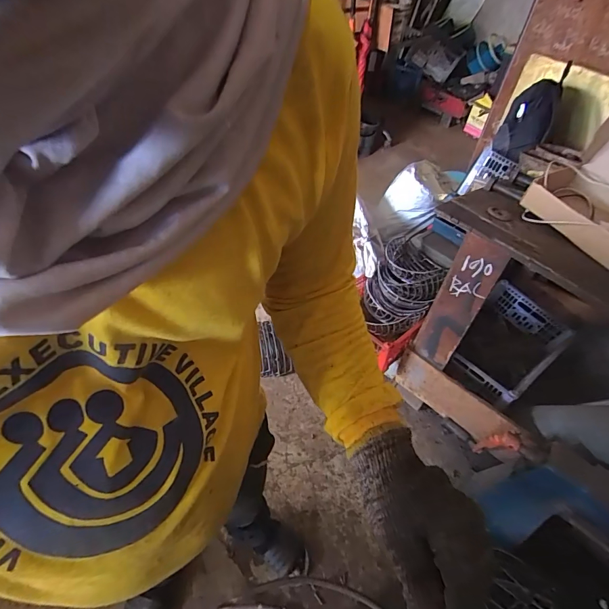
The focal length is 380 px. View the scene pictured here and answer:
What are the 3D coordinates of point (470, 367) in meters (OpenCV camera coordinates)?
(0.540, 0.205, 1.225)

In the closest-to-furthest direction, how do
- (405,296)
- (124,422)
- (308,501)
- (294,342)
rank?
(124,422) → (294,342) → (308,501) → (405,296)

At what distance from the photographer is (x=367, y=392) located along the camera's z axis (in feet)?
1.168

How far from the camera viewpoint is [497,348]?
55.03 inches

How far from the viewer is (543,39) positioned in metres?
1.427

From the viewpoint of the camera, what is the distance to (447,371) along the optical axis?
126.7 cm

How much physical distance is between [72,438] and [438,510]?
269 mm

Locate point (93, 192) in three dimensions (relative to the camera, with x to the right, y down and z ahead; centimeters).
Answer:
(-8.0, -4.3, 14.4)

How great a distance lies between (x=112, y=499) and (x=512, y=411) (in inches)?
49.38

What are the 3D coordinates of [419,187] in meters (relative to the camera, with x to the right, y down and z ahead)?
(0.450, -0.461, 1.480)

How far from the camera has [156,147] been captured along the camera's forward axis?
0.145 m

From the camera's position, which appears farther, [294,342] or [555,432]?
[555,432]

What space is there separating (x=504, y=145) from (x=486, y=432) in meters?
1.014

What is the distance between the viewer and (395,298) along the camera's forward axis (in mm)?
1338

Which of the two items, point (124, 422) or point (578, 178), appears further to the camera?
point (578, 178)

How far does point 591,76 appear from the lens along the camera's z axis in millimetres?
1408

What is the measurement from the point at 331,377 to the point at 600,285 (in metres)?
0.679

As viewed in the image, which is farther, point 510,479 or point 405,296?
point 405,296

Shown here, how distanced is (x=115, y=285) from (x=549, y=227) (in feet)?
3.245

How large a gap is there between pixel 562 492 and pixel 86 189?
1.111 m

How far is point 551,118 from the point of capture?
49.50 inches

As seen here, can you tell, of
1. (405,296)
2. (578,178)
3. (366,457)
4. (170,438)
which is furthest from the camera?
(405,296)

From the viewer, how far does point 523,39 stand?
1.480 m
